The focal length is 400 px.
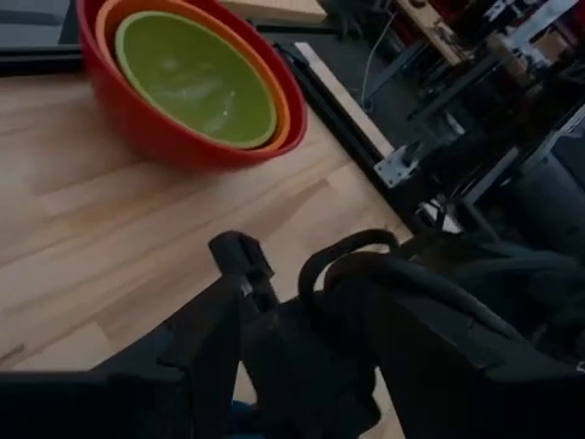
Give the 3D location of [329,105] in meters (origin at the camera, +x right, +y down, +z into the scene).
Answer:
(0.071, -0.221, 0.772)

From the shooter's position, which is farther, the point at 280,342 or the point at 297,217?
the point at 297,217

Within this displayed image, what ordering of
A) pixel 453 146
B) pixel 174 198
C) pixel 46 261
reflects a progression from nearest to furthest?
pixel 46 261, pixel 174 198, pixel 453 146

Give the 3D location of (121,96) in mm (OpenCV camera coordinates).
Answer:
(-146, -104, 330)

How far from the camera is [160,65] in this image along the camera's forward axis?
1.437 feet

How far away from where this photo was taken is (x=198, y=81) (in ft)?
1.549

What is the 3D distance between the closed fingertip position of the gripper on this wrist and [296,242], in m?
0.409

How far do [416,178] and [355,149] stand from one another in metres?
0.122

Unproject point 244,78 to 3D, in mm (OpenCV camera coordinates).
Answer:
(-61, -178, 497)

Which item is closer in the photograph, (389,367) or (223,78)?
(389,367)

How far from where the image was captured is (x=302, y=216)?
55.5 cm

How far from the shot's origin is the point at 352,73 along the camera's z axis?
340.2cm

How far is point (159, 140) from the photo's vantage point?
35.5 cm

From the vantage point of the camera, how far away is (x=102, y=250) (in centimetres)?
34.7

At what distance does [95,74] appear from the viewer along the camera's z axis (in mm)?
338

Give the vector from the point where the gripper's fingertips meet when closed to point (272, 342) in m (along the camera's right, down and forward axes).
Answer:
(-0.015, 0.037, 0.073)

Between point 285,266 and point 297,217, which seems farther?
point 297,217

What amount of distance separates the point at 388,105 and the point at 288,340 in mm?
3493

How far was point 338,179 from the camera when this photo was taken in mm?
667

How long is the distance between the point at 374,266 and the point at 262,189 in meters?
0.434

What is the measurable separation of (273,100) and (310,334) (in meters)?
0.374

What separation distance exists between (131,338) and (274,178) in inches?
11.97

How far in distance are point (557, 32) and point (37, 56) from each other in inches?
127.76

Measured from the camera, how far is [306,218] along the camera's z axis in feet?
1.829

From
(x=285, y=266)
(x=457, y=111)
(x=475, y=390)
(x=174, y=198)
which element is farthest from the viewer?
(x=457, y=111)

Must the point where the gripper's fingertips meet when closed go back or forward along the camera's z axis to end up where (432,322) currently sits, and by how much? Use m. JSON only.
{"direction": "back", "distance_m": 0.034}

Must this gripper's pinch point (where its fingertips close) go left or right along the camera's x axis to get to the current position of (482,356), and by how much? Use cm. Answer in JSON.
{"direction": "right", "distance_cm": 2.5}
